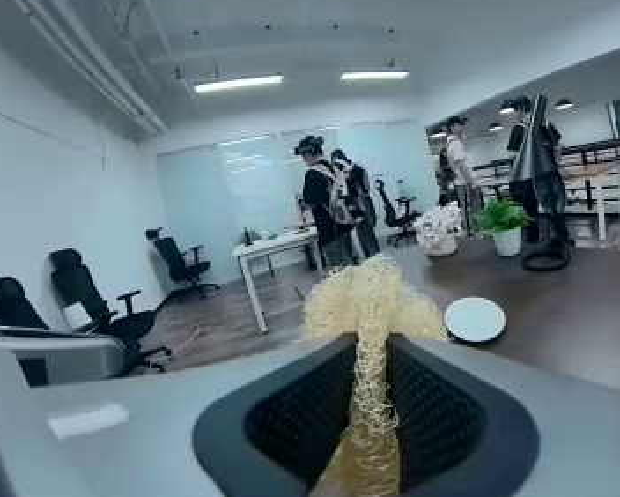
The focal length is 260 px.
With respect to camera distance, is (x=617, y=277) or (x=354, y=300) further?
(x=617, y=277)

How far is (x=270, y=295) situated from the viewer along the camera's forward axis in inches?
134.99

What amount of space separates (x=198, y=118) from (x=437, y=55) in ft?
14.717

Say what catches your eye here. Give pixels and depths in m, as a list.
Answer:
- plate (478, 319): 0.482 m

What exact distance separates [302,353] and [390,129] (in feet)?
17.730

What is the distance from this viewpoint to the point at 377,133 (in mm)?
4694

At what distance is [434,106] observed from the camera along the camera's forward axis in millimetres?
4344

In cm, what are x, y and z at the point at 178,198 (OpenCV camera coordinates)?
(-223.7, -78.7, 445.4)

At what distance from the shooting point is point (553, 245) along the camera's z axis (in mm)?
622

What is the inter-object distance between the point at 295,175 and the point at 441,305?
4.298m

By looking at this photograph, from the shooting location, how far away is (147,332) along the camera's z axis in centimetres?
204.8

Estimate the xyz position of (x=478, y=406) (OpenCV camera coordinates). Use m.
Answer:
(0.039, 0.041, 0.054)

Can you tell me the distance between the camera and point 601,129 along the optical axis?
7.325 ft

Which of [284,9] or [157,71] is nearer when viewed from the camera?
[284,9]

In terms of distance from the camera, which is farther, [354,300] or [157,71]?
[157,71]

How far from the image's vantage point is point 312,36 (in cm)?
345.1

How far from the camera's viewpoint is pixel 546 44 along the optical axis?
6.393 ft

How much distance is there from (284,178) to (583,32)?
4954 millimetres
